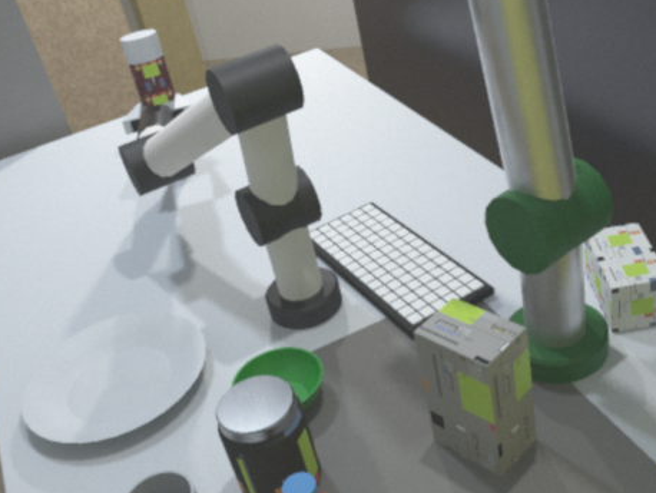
<question>Say how far the jar at <265, 439> is from the plate at <113, 377>.
(1) 75 cm (2) 155 cm (3) 36 cm</question>
<answer>3</answer>
<question>How far off is the keyboard at <394, 267> from whoever took this picture?
(1) 176 cm (2) 114 cm</question>
<answer>2</answer>
<question>delta depth the surface at <315, 231> vs the jar at <265, 439>?
(1) 45 cm (2) 25 cm (3) 14 cm</question>
<answer>1</answer>
